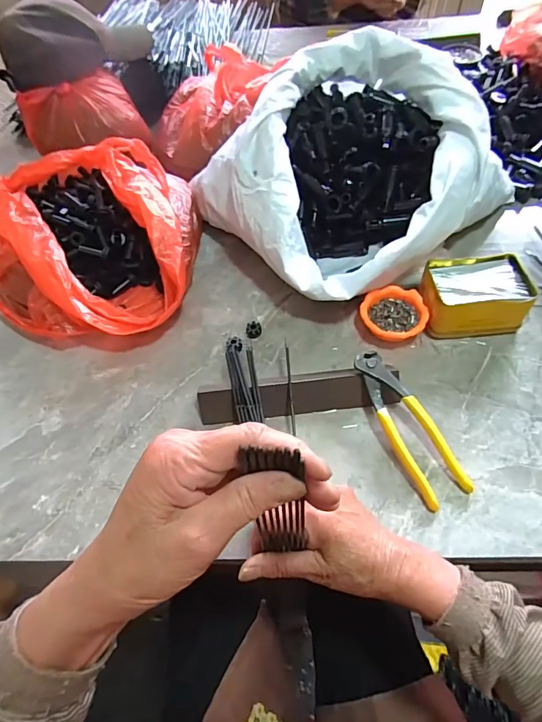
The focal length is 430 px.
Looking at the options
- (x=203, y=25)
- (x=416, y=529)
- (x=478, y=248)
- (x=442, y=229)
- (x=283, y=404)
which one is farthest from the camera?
(x=203, y=25)

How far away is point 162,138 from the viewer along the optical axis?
0.777 m

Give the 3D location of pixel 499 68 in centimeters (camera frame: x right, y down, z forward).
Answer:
(43.2, -55.4, 82.2)

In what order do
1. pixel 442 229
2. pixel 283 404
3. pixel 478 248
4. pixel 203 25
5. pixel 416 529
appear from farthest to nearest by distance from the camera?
1. pixel 203 25
2. pixel 478 248
3. pixel 442 229
4. pixel 283 404
5. pixel 416 529

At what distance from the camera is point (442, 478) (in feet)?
1.398

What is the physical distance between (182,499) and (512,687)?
279mm

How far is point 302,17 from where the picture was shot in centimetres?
120.3

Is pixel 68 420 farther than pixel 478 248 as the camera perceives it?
No

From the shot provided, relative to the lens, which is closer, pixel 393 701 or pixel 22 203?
pixel 393 701

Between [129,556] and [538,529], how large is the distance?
0.371m

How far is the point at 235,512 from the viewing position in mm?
217

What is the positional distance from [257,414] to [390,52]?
528 mm

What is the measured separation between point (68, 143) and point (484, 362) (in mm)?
711

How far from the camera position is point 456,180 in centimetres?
49.6

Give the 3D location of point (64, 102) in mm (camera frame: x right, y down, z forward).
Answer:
(-336, -420, 705)

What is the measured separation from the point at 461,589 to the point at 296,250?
0.394 metres

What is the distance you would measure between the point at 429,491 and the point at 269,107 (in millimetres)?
485

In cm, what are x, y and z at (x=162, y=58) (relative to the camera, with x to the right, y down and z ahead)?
(-21.0, -59.0, 84.5)

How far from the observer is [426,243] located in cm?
50.7

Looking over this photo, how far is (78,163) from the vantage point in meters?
0.625

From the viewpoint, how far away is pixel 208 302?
580 millimetres

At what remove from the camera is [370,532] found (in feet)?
1.147

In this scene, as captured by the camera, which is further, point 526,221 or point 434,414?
point 526,221
